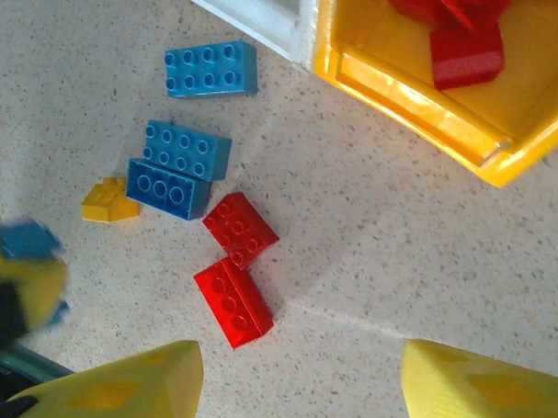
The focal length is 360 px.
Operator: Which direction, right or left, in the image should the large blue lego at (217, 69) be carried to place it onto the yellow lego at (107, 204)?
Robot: Left
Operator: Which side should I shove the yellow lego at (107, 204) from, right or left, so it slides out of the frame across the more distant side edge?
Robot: Left
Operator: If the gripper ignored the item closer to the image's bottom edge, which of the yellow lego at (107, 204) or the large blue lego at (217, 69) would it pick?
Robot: The large blue lego
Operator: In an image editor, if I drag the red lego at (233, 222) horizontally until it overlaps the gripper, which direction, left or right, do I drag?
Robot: Right
